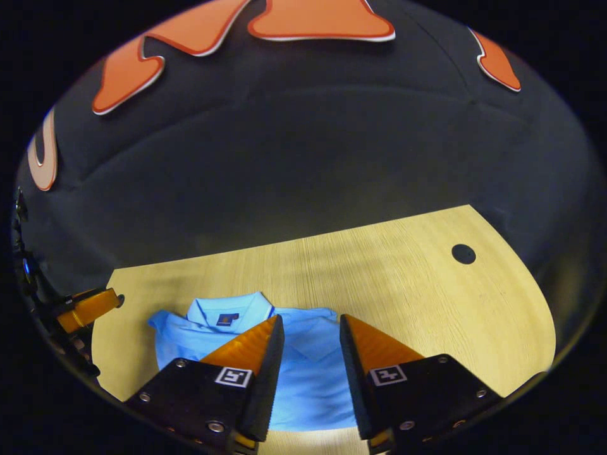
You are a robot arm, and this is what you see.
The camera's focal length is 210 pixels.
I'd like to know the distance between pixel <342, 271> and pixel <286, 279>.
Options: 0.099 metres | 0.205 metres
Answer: 0.099 metres
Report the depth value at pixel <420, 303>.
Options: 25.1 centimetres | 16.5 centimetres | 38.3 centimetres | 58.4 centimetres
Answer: 25.1 centimetres
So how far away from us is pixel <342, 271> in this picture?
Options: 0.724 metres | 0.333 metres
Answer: 0.333 metres
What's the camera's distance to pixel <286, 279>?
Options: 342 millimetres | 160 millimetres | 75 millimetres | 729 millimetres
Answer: 342 millimetres
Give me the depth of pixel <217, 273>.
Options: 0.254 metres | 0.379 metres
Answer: 0.379 metres
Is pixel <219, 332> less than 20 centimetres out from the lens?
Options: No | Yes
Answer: No
